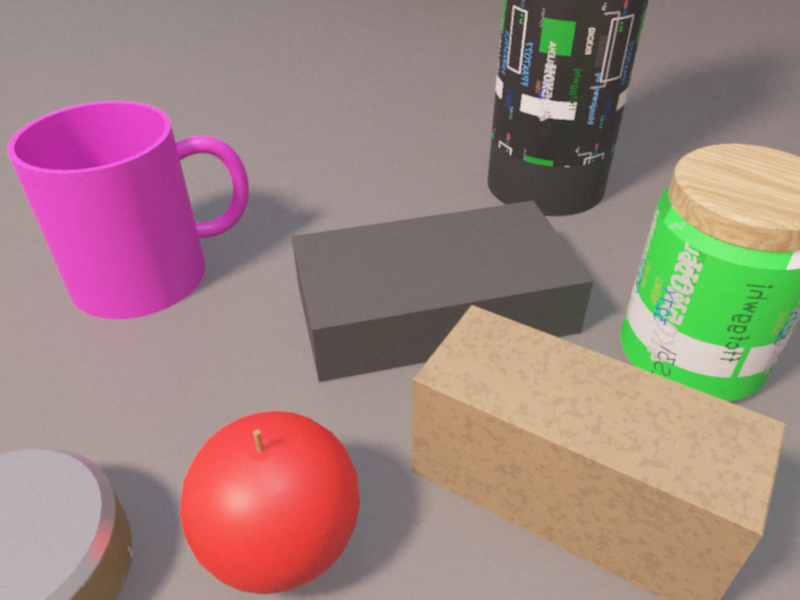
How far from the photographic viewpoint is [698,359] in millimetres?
322

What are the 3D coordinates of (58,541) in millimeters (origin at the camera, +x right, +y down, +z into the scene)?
(-127, 90, 249)

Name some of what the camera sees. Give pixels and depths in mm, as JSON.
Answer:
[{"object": "box", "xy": [431, 284], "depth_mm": 354}, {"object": "mug", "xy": [120, 207], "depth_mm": 349}]

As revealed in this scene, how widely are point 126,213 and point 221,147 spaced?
6.9 centimetres

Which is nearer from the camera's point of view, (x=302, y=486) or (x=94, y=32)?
(x=302, y=486)

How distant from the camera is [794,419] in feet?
1.099

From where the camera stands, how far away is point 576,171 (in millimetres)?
451

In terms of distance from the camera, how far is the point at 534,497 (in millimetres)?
272

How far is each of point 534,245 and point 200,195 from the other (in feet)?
0.846

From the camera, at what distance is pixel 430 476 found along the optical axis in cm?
30.5

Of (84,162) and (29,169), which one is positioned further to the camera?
(84,162)

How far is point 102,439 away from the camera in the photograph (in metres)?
0.328

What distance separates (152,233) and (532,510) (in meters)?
0.246

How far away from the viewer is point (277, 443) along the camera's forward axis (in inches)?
9.73

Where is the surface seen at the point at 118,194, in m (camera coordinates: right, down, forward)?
(-0.145, -0.054, 0.345)

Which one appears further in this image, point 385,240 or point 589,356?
point 385,240

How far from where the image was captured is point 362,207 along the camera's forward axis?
0.483 meters

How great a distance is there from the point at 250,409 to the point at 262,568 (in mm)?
117
